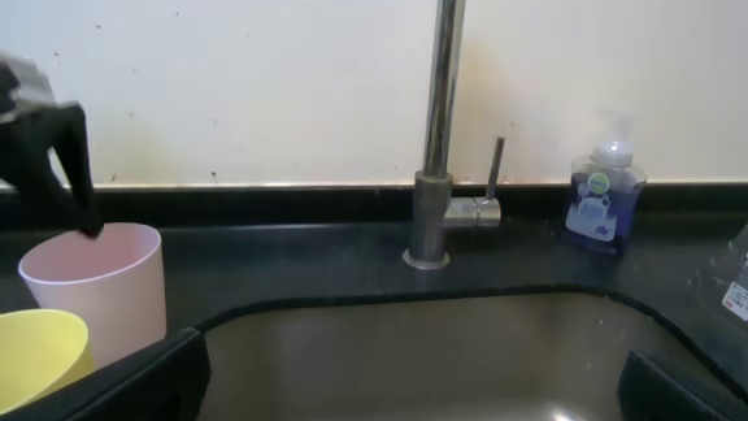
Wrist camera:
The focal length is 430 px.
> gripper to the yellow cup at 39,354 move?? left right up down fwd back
Left 20 cm, down 9 cm, forward 8 cm.
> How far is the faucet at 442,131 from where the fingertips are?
About 32 cm.
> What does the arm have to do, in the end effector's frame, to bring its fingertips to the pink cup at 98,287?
Left 19 cm, down 8 cm, forward 12 cm.
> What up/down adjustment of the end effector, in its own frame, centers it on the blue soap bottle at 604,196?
Down 14 cm.
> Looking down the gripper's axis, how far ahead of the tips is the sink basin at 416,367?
About 22 cm.
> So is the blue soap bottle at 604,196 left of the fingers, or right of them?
Right.
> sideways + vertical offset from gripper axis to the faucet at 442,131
Right 2 cm, down 5 cm.
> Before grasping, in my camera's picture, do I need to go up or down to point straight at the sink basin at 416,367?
Down.
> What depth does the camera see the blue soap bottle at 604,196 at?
About 48 cm.
